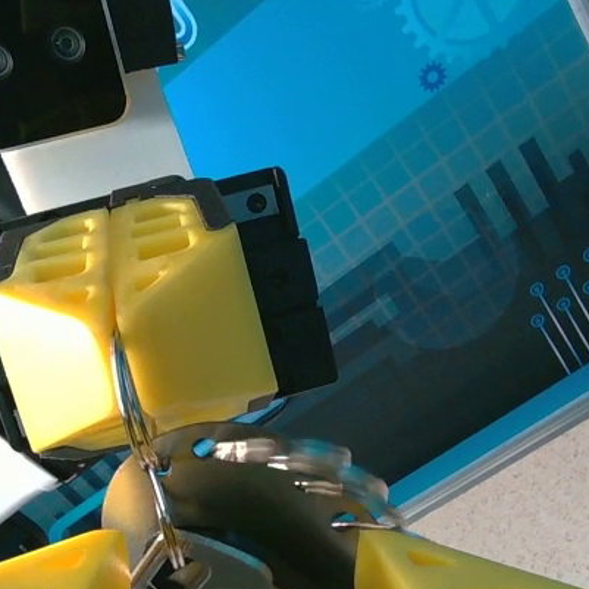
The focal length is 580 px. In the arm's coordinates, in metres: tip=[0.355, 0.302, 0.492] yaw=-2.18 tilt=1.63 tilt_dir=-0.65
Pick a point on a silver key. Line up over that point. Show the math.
Silver key: pixel (209, 586)
Where the gripper would land: (243, 560)
Gap right in the image ~ -0.008 m
Gap up in the image ~ 0.001 m
Image right, in the arm's axes = (cos(yaw), sin(yaw)) = (cos(-2.18), sin(-2.18)) = (-0.572, -0.820)
Image up, in the arm's axes = (-sin(yaw), cos(yaw)) = (0.820, -0.572)
Move = gap right * image right + gap up * image up = -0.008 * (-0.572, -0.820) + 0.001 * (0.820, -0.572) = (0.005, 0.006) m
New position = tip + move = (0.355, 0.302) + (0.005, 0.006) = (0.360, 0.308) m
Distance to move = sqrt(0.005**2 + 0.006**2) = 0.008 m
Lined up before moving (within 0.02 m)? 0.008 < 0.02, so yes
